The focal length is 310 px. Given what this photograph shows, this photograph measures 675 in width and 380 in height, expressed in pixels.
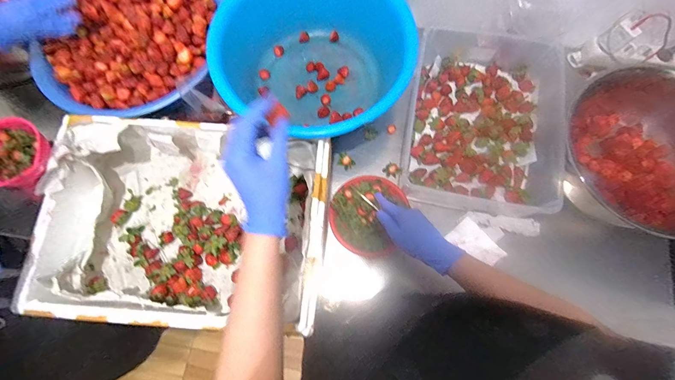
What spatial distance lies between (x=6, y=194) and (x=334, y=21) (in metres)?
0.79

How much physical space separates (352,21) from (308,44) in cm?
11.8

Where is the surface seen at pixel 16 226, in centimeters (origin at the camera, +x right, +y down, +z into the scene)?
(-65.9, 7.4, 63.3)

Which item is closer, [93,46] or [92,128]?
[92,128]

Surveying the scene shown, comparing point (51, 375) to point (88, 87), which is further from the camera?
point (51, 375)

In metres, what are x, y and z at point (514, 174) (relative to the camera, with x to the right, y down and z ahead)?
(0.369, -0.032, 0.644)

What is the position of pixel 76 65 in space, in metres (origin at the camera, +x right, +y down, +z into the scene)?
(-0.531, -0.254, 0.628)

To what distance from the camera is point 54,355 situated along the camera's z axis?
1230 mm

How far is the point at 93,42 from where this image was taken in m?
0.64

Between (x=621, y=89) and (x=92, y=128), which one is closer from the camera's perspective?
(x=92, y=128)

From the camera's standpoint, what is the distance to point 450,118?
2.162ft

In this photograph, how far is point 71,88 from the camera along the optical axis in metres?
0.62

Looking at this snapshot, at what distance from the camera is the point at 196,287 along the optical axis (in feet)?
1.92

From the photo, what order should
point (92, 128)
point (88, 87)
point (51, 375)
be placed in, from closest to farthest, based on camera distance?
point (92, 128) → point (88, 87) → point (51, 375)

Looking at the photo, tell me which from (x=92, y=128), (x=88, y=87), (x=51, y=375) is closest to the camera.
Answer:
(x=92, y=128)

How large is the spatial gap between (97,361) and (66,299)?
112.2 cm

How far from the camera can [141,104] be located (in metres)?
0.60

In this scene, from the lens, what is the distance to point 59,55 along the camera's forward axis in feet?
2.06

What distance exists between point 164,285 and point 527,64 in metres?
0.86

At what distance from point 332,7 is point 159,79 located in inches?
15.93

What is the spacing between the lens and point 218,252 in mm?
586

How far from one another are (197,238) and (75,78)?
16.06 inches

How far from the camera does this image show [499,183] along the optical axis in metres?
0.62
